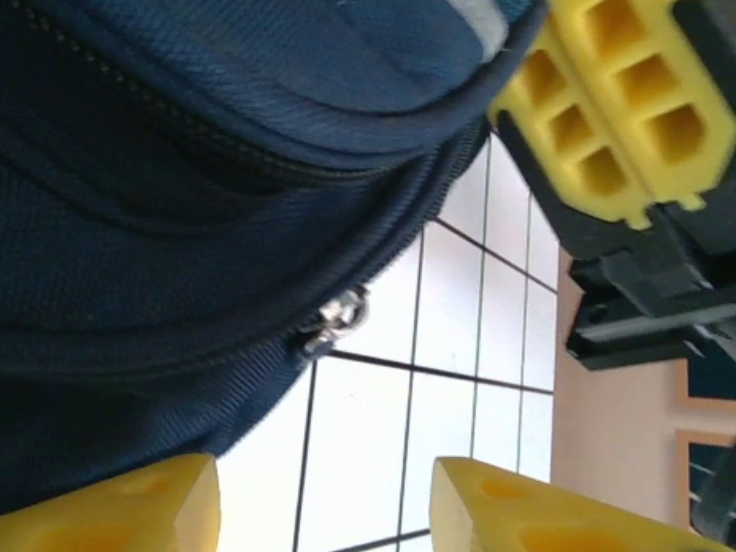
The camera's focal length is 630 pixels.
Is distance camera to point <681, 467> smaller than 50 inches? yes
Point <690, 222> closer than point <354, 533>? yes
Can you tell how far point <714, 384> is from the camera in inches? Round it. Just the number. 24
What is the depth value of point <622, 180> in inches? Round it. Just the number. 5
From where this photo was taken, how far away is point <608, 124> in inches? Round it. Just the number. 5
Could you tell me how far apart point <608, 124> and point <714, 384> really are in inches? Round it. Just the number. 23
So how far away from us is point <635, 221> in this picture in inches? Round it. Just the number. 5
